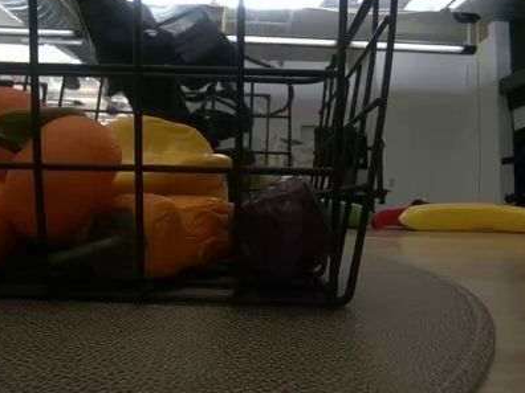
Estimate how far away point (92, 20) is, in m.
0.444
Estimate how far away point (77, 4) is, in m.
0.446
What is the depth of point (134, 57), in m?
0.478
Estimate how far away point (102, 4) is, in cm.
44.9
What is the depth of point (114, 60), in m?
0.463
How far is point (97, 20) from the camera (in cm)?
44.5
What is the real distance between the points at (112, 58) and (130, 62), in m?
0.029
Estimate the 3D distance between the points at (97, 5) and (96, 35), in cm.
3.1
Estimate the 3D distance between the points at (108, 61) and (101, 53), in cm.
1.9
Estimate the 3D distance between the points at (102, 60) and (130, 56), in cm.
3.7
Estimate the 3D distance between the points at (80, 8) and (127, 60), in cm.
6.8
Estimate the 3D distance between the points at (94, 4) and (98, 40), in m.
0.038
